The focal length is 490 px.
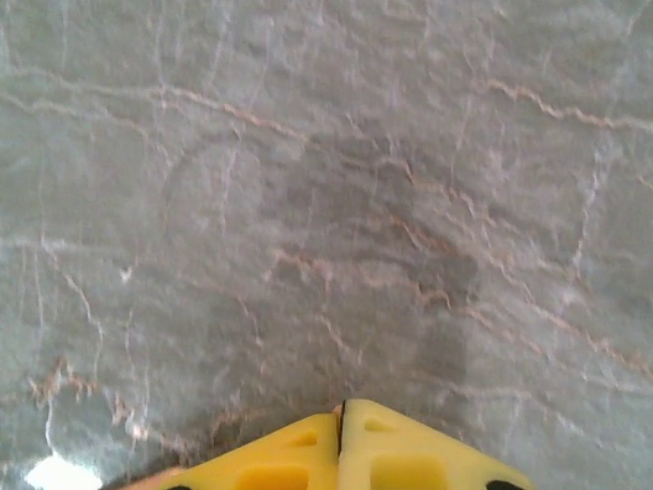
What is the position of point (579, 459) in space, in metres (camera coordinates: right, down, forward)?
(0.052, 0.044, 0.097)

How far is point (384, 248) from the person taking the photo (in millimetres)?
94

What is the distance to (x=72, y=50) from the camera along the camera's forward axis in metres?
0.09

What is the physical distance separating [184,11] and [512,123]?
0.211 feet

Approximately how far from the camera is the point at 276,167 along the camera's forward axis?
9.2 centimetres

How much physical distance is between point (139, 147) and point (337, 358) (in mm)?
56

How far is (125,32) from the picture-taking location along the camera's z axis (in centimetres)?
9.0

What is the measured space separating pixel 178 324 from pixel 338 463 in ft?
0.14

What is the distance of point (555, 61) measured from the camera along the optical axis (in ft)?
0.29

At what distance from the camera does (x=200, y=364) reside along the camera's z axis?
9.7 centimetres

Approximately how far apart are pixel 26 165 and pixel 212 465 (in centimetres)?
6.7

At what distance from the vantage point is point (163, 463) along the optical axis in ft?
0.33

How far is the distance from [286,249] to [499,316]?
4.4 cm

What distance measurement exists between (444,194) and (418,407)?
43 millimetres

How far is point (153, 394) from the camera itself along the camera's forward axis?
0.320 feet

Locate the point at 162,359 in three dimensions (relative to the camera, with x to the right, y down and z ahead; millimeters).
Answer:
(-33, 23, 97)

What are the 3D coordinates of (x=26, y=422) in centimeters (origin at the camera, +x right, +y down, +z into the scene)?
(-6.1, 3.6, 9.9)

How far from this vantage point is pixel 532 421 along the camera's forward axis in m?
0.10
